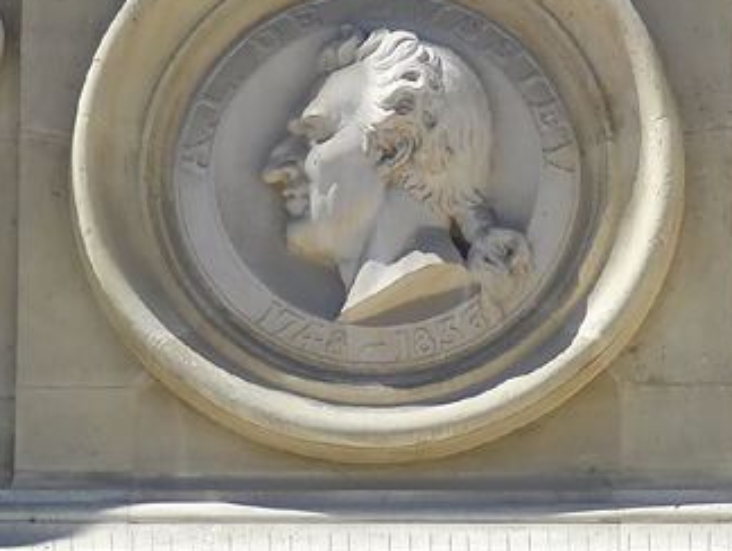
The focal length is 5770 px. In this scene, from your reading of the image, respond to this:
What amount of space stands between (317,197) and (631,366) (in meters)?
1.82

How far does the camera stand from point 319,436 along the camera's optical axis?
29.1 metres

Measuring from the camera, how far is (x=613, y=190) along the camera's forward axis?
2949cm

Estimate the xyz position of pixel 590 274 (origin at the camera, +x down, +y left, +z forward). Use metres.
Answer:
(-0.01, -1.15, 29.39)

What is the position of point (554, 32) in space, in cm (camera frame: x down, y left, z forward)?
(-125, -97, 2979)

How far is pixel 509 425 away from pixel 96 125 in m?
2.63

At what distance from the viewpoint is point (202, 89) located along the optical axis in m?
29.9

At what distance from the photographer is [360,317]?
1155 inches

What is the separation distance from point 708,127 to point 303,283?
2.23 m

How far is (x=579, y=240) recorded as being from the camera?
29.5 metres

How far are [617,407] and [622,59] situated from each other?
1.80 metres

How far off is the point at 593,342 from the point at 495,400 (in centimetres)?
58

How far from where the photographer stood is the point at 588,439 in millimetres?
29280

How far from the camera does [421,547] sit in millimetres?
28510

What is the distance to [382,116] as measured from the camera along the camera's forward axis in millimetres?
29319

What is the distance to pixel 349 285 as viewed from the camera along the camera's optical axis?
29412 mm

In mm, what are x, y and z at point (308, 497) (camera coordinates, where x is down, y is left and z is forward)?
(1120, 290, 29055)

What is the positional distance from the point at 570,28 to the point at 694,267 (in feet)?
4.66
